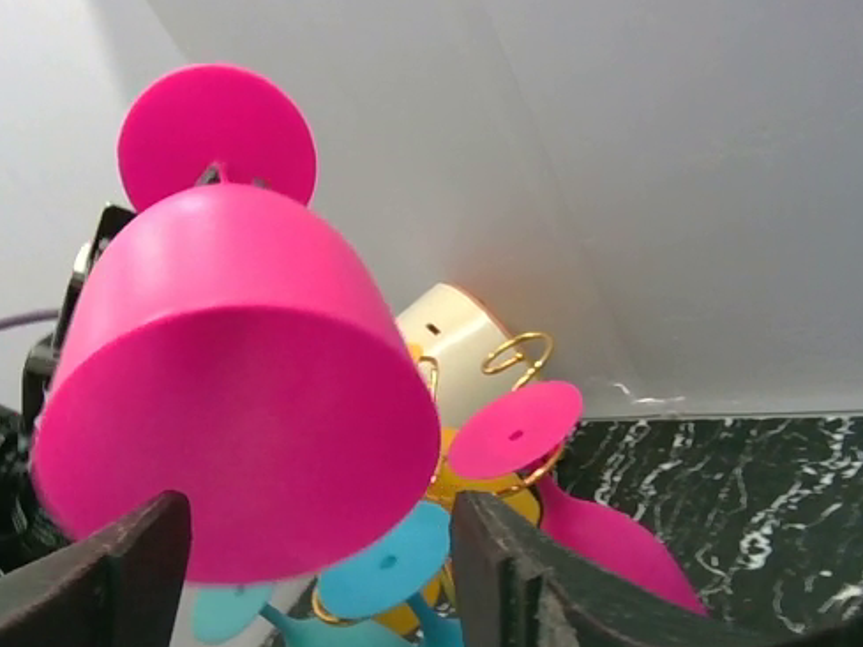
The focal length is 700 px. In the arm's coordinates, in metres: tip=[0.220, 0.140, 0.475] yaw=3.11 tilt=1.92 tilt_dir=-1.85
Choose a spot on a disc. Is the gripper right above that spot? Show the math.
Disc: pixel (209, 115)
Going straight down, the gripper lands at: (320, 500)
Error right in the picture ≈ 0.004 m
Error up in the picture ≈ 0.149 m
Picture right, in the arm's axes = (cos(yaw), sin(yaw)) = (cos(3.11), sin(3.11)) = (-1.000, 0.032)
Picture up, in the arm's axes = (-sin(yaw), cos(yaw)) = (-0.032, -1.000)
Move = error right × picture right + error up × picture up = 0.004 × (-1.000, 0.032) + 0.149 × (-0.032, -1.000) = (-0.009, -0.149) m
New position = tip + move = (0.220, 0.140) + (-0.009, -0.149) = (0.211, -0.009) m
Distance to move = √((-0.009)² + (-0.149)²) = 0.149 m
Lined up (within 0.02 m)? 0.149 ≥ 0.02, so no
